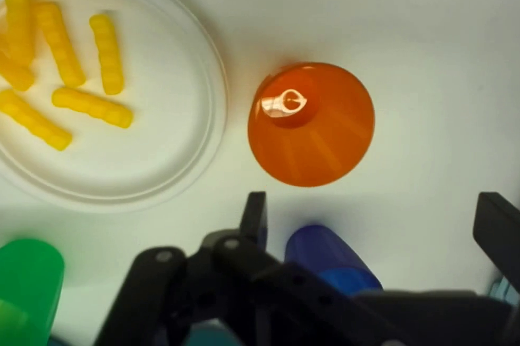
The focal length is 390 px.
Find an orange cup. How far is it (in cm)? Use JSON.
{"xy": [318, 146], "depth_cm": 24.3}
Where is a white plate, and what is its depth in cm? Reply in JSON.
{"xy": [165, 130], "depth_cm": 29.7}
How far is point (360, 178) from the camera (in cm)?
34.7
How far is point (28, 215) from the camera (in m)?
0.306
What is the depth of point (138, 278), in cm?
10.0
